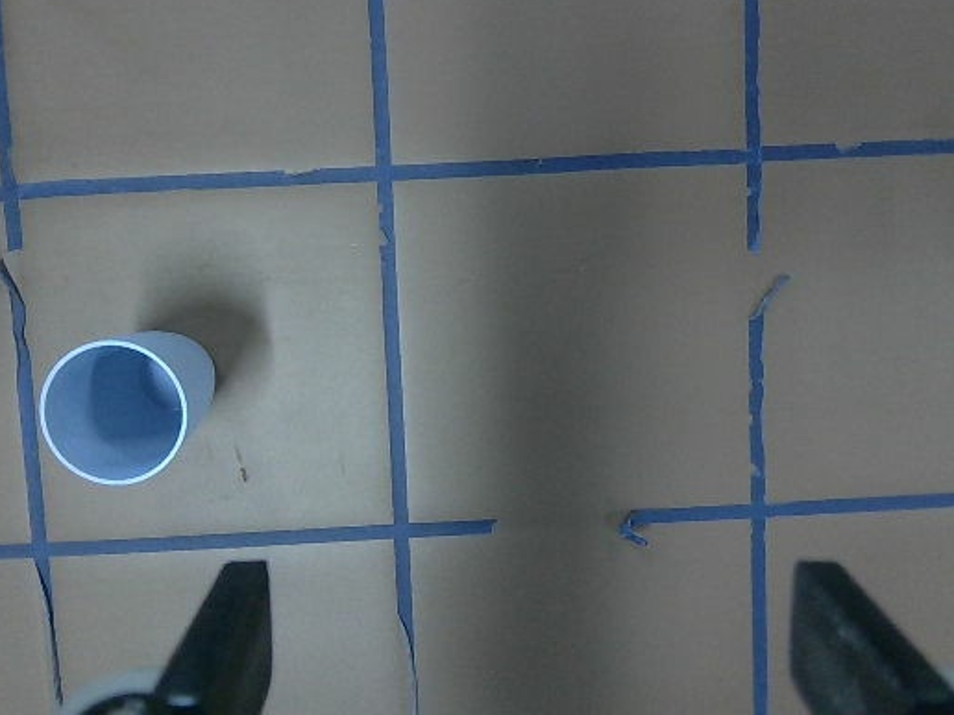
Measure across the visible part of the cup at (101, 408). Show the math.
Actual size: about 9.2 cm
Opposite edges: (41, 408), (207, 408)
Size in the image = 207 - 41 = 166 px
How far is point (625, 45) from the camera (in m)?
0.551
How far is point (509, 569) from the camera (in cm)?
57.9
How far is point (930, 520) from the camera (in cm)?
58.2
